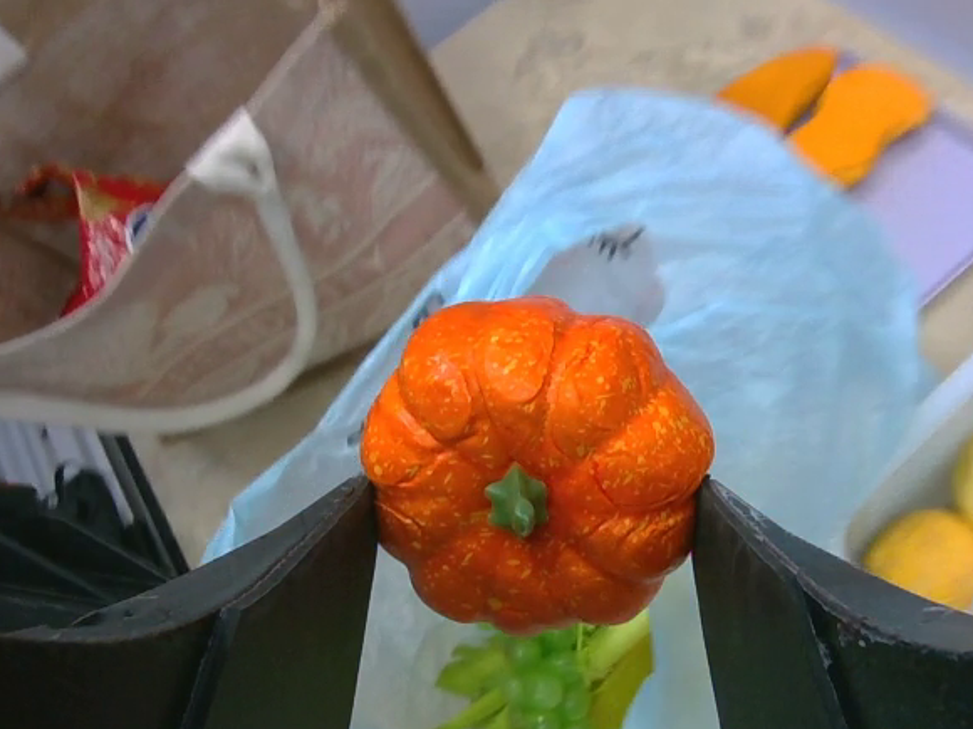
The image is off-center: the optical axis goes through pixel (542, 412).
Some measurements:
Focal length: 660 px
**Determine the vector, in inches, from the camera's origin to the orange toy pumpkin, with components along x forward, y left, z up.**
5.0, 0.0, -0.3

